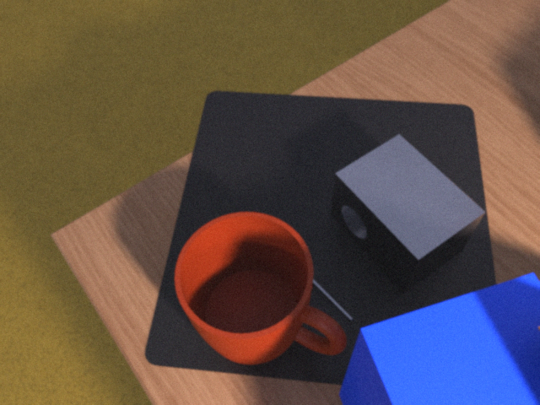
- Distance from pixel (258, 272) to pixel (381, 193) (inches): 4.0 inches
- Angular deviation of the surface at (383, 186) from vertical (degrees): 90°
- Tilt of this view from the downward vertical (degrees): 33°
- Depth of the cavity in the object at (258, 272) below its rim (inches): 2.6 inches
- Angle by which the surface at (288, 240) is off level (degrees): 89°
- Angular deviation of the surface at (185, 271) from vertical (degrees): 2°
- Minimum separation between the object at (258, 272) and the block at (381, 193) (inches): 2.2 inches
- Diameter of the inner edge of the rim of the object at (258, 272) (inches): 2.9 inches
